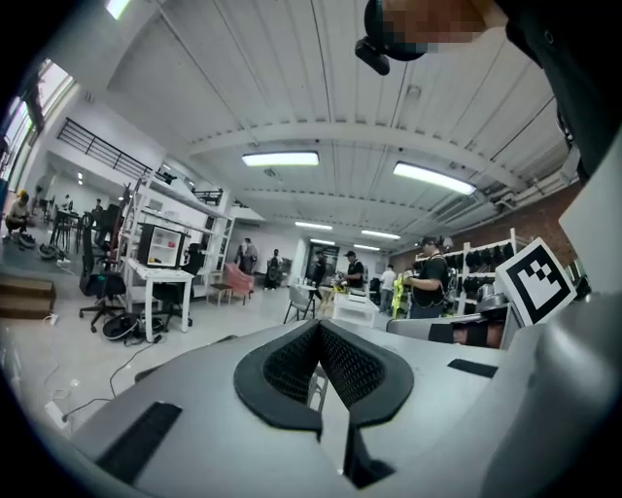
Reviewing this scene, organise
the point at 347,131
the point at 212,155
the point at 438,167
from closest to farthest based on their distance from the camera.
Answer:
the point at 347,131 < the point at 438,167 < the point at 212,155

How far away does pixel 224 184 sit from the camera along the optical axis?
298.5 cm

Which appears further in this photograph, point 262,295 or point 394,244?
point 394,244

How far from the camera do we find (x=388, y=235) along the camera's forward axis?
4.326 metres

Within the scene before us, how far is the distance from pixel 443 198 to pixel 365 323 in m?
2.813

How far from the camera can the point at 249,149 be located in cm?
206.2

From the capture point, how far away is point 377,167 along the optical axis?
2079mm

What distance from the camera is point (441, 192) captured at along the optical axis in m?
2.140

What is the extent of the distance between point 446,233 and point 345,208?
9.968ft

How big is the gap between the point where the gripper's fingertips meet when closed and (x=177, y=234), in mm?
2138

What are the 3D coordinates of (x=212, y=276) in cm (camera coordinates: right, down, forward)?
(-222.5, 63.3, 282.1)

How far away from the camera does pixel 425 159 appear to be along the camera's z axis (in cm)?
158.7

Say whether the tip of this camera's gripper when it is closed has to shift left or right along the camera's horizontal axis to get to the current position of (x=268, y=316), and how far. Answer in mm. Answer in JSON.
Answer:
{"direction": "left", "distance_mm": 881}

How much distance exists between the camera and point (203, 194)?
670.8 cm

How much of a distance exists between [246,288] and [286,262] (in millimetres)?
2275

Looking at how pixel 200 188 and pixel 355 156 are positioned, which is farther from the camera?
pixel 200 188

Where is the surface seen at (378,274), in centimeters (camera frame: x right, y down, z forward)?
(246.6, 102.7, 529.9)

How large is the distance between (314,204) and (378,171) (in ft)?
6.740

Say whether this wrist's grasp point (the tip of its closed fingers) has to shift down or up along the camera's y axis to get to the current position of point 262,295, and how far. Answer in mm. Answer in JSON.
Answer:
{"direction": "down", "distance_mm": 1301}

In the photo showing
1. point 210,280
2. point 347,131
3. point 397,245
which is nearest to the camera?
point 347,131

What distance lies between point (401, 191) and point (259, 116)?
2.691 m

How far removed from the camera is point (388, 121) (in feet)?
4.043

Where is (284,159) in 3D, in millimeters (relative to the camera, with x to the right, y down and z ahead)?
(-395, -1187, 1768)

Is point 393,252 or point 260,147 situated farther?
point 393,252

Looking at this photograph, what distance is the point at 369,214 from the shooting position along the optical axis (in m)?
3.867

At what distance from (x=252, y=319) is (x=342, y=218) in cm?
372.9

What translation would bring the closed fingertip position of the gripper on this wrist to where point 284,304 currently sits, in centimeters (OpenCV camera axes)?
(-77.0, 141.7, 349.3)
